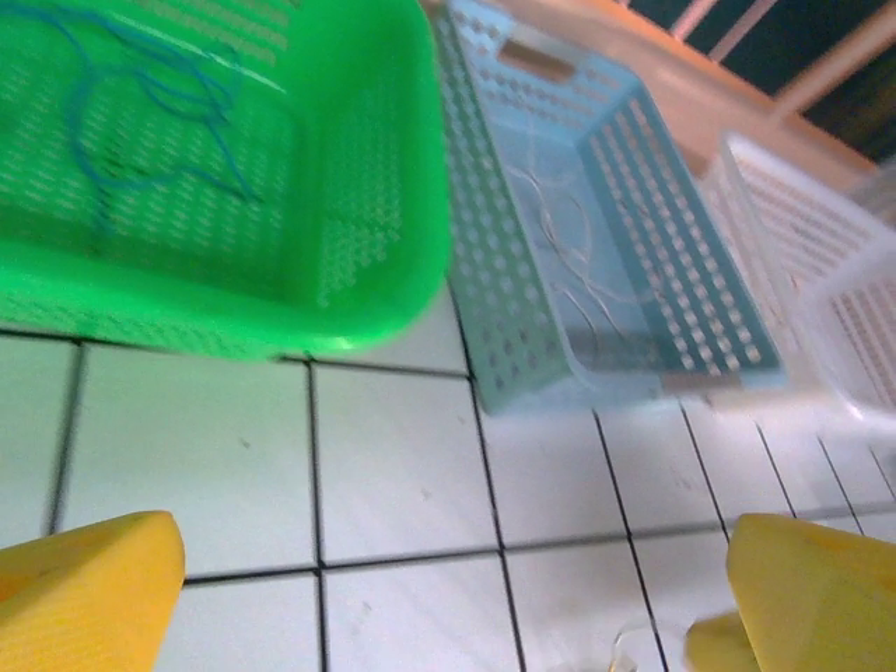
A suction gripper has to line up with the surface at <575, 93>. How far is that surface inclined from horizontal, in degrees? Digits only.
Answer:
83
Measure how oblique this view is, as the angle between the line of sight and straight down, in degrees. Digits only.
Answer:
43
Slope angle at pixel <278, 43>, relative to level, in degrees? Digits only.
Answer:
74
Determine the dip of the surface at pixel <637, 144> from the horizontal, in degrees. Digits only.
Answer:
86
